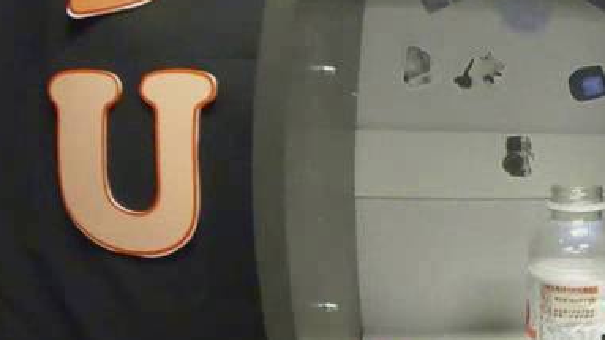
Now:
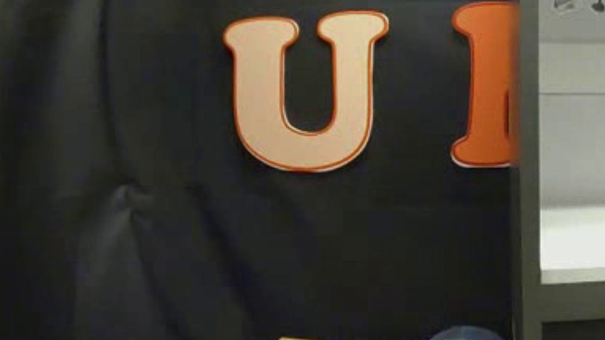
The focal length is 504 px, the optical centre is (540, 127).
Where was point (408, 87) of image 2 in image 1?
[238, 165]
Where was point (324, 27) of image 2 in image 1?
[147, 87]
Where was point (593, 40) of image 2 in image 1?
[454, 126]
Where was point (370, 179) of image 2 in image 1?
[200, 271]
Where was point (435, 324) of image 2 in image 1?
out of view
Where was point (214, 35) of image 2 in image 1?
[41, 86]
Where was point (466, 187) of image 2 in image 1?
hidden
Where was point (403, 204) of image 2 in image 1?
[239, 305]
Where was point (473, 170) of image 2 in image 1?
hidden
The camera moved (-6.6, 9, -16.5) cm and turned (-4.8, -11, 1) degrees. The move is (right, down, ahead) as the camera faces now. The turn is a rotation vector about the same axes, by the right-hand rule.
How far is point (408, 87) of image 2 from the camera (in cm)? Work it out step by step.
Same point in image 1: (238, 165)
Lens distortion: too large to triangulate
Estimated depth ≈ 84.8 cm
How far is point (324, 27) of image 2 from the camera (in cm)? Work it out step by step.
Same point in image 1: (147, 87)
Lens distortion: too large to triangulate
Estimated depth ≈ 82.8 cm
